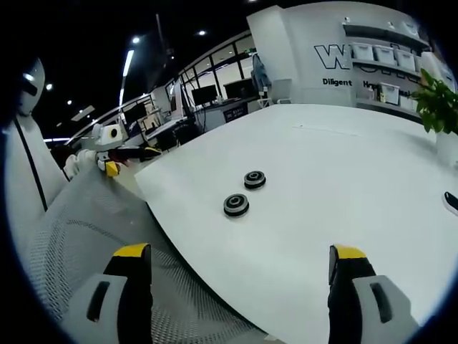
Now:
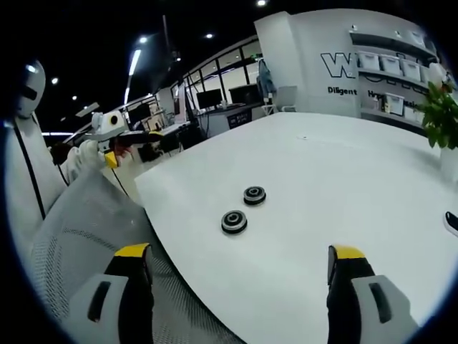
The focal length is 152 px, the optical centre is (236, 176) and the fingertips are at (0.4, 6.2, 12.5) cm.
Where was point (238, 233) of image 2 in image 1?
[240, 215]
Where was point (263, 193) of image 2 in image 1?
[263, 177]
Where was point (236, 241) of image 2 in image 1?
[239, 224]
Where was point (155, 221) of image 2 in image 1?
[158, 212]
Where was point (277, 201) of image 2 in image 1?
[276, 184]
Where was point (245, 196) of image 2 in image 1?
[245, 180]
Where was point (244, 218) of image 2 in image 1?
[245, 201]
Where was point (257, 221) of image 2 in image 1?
[259, 204]
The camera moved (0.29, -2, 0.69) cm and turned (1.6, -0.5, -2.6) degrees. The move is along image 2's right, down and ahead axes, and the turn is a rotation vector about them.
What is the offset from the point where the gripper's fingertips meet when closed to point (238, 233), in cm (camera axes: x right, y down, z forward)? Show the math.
In image 1: (240, 215)
Lens distortion: too large to triangulate
Depth by eye: about 23.3 cm
Right of the camera: about 0.3 cm
Down from the camera: about 9.2 cm
Offset = (right, down, depth) - fingertips = (0.3, 9.2, 23.3) - (0.4, 6.2, 12.5) = (-0.1, 3.0, 10.8) cm
Is that point where the fingertips would close? no
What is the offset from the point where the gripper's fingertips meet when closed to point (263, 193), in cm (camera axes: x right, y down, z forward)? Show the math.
In image 1: (263, 177)
Lens distortion: too large to triangulate
Depth by eye: about 28.4 cm
Right of the camera: about 5.2 cm
Down from the camera: about 3.4 cm
Offset = (right, down, depth) - fingertips = (5.2, 3.4, 28.4) - (0.4, 6.2, 12.5) = (4.8, -2.8, 15.9) cm
Is that point where the fingertips would close? no
